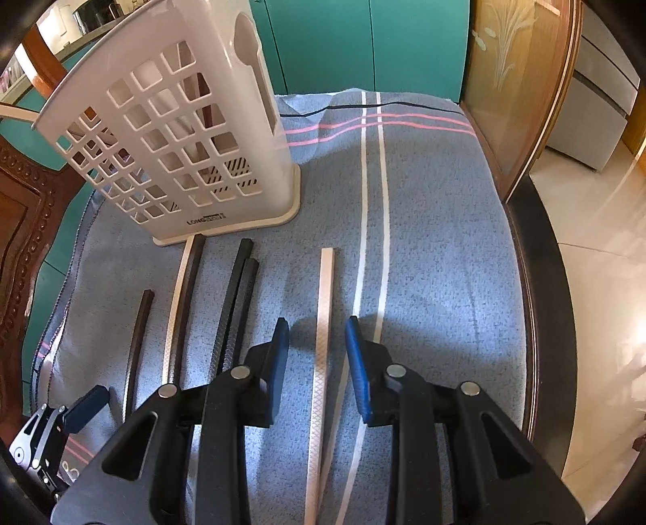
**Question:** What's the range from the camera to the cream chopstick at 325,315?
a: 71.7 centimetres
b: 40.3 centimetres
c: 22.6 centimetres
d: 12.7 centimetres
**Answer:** d

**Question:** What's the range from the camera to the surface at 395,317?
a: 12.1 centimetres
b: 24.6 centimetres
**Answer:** a

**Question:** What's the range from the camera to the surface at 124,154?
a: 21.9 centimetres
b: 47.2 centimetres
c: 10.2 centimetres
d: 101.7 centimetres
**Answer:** c

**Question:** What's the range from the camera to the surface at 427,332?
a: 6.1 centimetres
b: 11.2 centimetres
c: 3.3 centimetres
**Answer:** b

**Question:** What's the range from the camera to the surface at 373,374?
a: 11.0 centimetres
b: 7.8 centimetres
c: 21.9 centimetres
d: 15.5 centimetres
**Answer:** b

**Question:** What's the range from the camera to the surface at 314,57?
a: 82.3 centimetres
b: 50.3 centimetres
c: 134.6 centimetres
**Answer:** a

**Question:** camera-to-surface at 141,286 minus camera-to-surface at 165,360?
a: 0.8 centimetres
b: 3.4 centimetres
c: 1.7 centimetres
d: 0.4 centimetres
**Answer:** b

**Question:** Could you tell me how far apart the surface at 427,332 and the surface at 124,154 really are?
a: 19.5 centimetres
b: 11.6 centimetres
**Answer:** a

